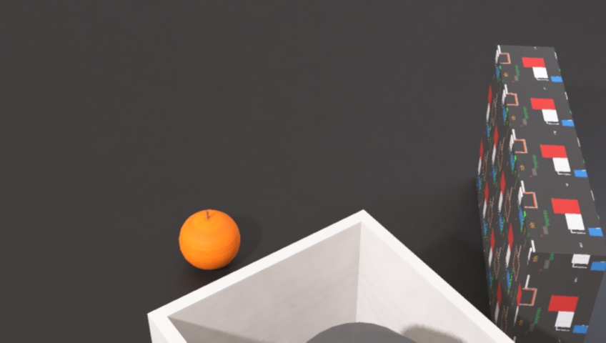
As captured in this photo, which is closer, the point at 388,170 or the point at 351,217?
the point at 351,217

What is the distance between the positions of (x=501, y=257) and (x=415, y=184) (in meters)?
0.219

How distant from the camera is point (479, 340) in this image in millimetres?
651

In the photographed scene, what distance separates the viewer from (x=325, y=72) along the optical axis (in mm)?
1219

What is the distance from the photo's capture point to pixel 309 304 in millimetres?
751

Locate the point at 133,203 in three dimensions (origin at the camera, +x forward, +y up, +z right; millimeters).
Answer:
(1009, -36, -190)

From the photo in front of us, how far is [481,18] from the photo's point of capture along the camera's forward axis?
1.335 metres

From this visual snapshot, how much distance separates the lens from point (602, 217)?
98.9cm

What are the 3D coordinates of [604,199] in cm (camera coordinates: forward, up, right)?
(101.4, -3.1, 34.2)

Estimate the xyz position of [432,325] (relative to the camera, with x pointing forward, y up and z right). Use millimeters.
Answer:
(698, -120, 101)

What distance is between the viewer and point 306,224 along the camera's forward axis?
0.981 m

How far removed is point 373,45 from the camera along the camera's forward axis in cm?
127.5

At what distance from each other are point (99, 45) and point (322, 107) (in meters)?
0.351

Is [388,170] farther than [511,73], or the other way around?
[388,170]

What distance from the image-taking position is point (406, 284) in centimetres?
70.9

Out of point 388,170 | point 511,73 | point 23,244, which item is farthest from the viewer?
point 388,170

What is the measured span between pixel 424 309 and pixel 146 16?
798 millimetres

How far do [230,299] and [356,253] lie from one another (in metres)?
0.124

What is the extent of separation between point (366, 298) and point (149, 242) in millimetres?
289

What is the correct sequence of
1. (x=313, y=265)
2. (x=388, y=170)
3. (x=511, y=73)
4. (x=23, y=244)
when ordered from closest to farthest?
(x=313, y=265) < (x=511, y=73) < (x=23, y=244) < (x=388, y=170)

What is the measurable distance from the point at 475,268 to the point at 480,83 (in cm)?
35.1

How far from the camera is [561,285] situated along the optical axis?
0.713 meters

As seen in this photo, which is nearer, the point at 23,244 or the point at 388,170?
the point at 23,244
